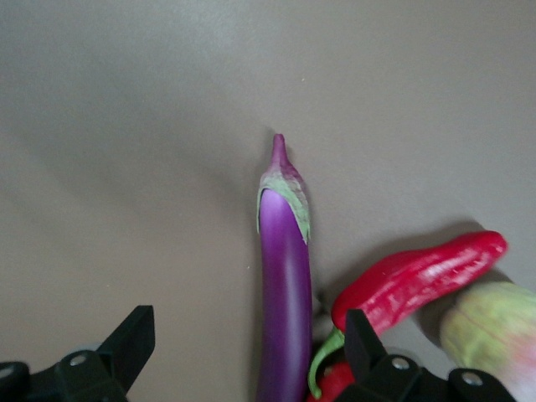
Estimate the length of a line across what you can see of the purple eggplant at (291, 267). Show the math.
Physical size ≈ 3.3 cm
Opposite edges: (262, 267), (308, 268)
Size in pixels = √((308 − 262)² + (268 − 267)²) = 46 px
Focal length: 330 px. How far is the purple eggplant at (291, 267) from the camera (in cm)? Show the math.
Distance = focal length × physical size / size in pixels = 330 × 3.3 / 46 = 23.7 cm
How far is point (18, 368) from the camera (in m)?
0.099
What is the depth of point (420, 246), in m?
0.253
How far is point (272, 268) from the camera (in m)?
0.230
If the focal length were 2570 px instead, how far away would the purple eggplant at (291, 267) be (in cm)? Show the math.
Distance = focal length × physical size / size in pixels = 2570 × 3.3 / 46 = 184.4 cm
